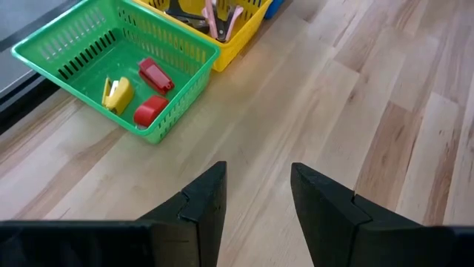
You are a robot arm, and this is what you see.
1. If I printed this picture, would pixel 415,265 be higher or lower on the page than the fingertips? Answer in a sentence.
In the picture, pixel 415,265 appears lower than the fingertips.
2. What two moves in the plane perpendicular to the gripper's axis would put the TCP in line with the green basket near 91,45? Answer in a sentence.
To line the gripper up with the green basket near 91,45, it should move 0.174 m to the left and 0.059 m up.
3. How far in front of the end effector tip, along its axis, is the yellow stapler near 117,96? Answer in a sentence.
Projected onto the approach axis, the distance from the fingertips to the yellow stapler near 117,96 comes to 0.141 m.
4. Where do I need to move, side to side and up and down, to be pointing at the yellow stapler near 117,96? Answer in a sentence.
Lining up the fingers on the yellow stapler near 117,96 means moving them 0.132 m to the left and 0.011 m up.
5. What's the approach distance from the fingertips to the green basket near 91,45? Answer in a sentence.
In the pointing direction, the distance still to close between the jaws and the green basket near 91,45 is 0.185 m.
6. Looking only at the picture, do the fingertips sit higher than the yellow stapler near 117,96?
No.
